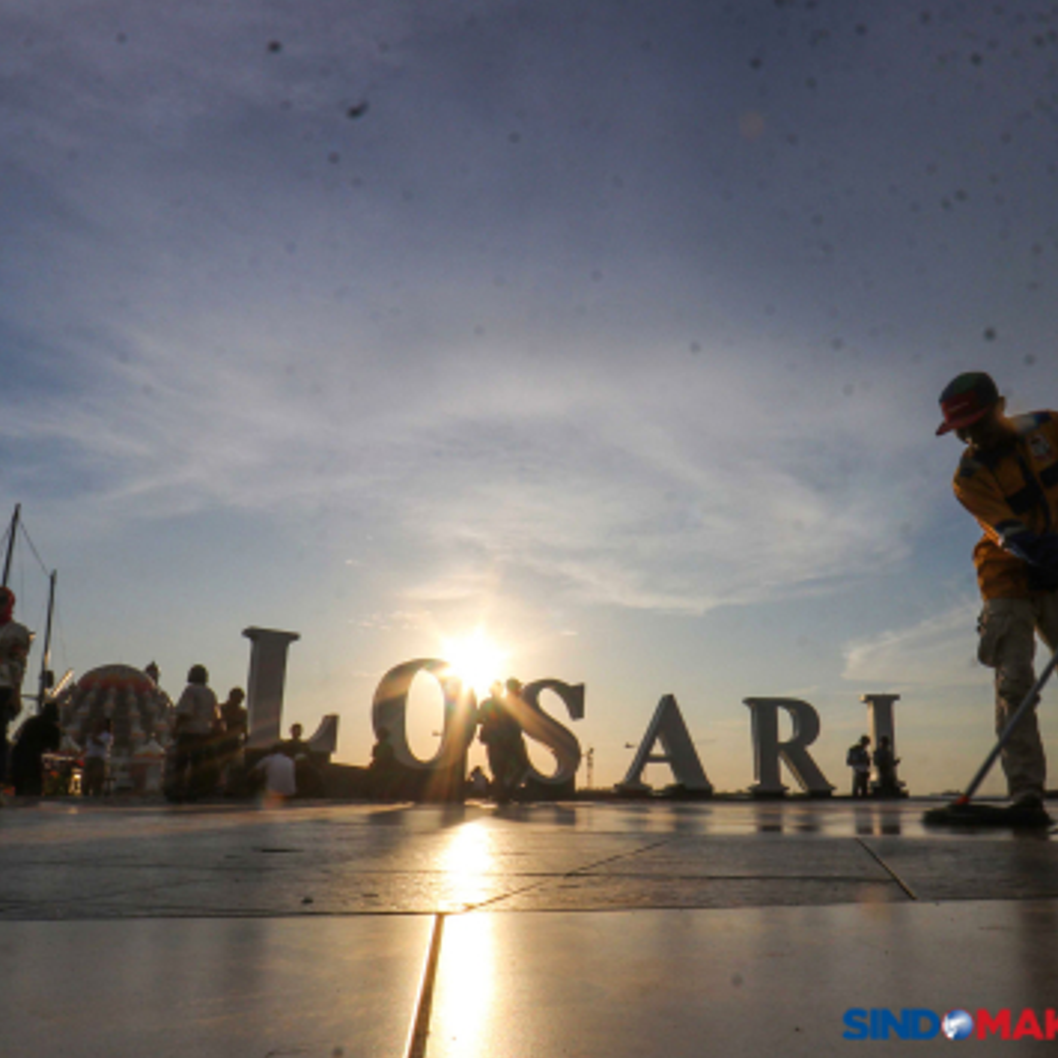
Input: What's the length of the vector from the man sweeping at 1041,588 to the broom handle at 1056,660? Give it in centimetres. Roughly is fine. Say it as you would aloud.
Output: twenty-nine centimetres
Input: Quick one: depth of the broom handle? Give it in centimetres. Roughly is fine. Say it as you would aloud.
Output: four hundred forty-four centimetres
